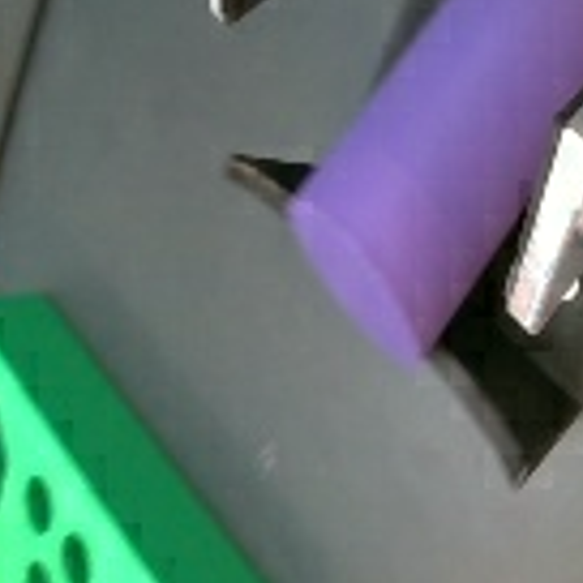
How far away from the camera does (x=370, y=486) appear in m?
0.287

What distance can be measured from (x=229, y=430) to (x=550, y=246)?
230mm

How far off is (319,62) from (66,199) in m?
0.176

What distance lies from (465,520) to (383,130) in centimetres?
14.0

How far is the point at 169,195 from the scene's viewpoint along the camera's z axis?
34.5cm

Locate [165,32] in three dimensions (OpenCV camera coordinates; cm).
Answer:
(-6.4, -9.9, 34.2)

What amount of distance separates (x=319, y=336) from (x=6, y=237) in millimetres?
230

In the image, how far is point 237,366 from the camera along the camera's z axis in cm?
32.5

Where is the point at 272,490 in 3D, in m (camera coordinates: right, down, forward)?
(-0.009, 0.069, 0.317)

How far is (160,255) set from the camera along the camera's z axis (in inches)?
13.79

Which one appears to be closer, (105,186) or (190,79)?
(190,79)

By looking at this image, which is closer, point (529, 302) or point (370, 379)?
point (529, 302)

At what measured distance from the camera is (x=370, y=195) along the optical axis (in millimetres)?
170

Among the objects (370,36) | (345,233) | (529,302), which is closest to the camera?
(529,302)

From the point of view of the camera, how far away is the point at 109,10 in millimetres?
364

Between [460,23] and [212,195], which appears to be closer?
[460,23]

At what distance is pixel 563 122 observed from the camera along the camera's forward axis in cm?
10.8

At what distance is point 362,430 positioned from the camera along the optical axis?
0.288 meters

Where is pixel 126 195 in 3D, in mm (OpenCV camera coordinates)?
(-88, -39, 363)

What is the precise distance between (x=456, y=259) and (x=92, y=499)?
0.680ft

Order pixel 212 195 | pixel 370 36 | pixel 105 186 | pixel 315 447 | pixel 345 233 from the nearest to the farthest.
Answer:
pixel 345 233 → pixel 370 36 → pixel 315 447 → pixel 212 195 → pixel 105 186

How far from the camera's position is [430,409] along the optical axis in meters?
0.270

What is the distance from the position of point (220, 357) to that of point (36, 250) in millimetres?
147
